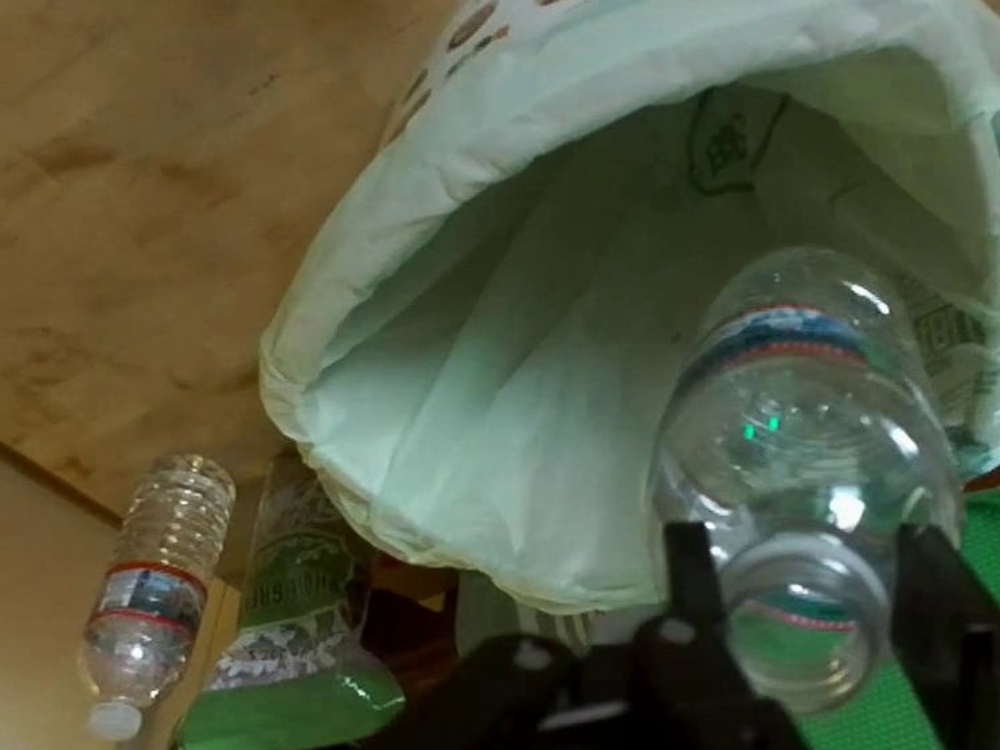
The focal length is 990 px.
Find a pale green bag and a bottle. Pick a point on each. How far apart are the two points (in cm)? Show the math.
Pale green bag: at (644, 135), depth ≈ 47.0 cm
Bottle: at (143, 625), depth ≈ 59.7 cm
Difference in the image plane ≈ 39.3 cm
Depth difference = 59.7 - 47.0 = 12.7 cm
Total distance = √(difference in the image plane² + depth difference²) = √(39.3² + 12.7²) = 41.3 cm
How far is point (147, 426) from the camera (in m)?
0.664
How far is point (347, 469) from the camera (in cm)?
38.7
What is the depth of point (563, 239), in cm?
47.3
